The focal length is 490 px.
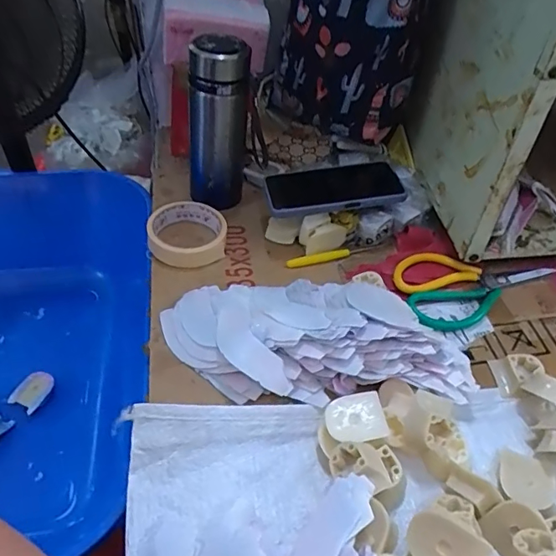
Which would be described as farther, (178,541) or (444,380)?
(444,380)

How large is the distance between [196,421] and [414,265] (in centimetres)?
30.7

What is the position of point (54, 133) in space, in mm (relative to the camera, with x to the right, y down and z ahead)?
(-557, -359, 1219)

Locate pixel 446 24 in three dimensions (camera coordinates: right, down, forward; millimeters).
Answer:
(192, -288, 558)

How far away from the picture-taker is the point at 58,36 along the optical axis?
1.582 ft

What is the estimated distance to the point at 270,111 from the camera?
0.650 metres

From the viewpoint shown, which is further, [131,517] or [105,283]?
[105,283]

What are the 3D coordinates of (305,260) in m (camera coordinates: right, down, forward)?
(0.032, -0.020, 0.584)

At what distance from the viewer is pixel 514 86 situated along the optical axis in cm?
42.9

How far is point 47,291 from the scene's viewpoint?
821mm

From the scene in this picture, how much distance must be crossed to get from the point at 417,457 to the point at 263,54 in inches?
20.29

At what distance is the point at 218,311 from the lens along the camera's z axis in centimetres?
48.7

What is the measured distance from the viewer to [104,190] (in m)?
0.761

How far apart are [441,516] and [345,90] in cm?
44.2

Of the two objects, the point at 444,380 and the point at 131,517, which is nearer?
the point at 131,517

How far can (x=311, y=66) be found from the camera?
55.2 cm

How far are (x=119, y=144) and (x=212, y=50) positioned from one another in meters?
0.862

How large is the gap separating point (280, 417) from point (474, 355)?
216mm

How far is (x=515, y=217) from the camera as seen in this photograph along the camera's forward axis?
0.534 m

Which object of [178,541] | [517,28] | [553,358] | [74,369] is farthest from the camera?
[74,369]

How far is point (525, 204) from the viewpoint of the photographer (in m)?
0.551

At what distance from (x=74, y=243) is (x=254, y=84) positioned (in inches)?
16.86

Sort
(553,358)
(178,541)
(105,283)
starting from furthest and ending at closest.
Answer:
(105,283) > (553,358) > (178,541)
